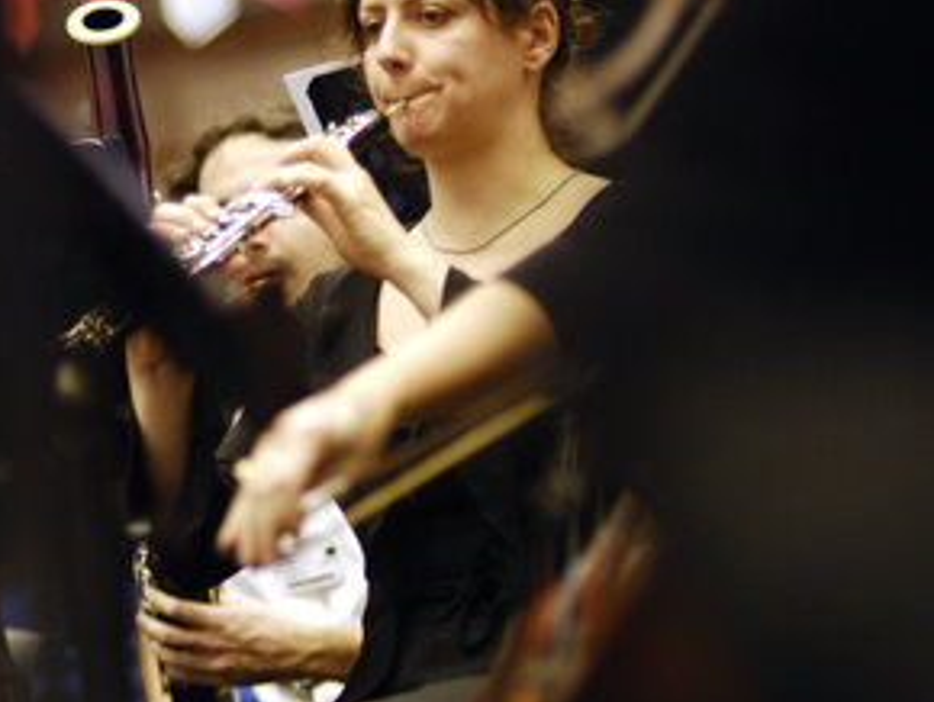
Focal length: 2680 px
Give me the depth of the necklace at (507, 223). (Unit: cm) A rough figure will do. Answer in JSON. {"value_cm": 215}
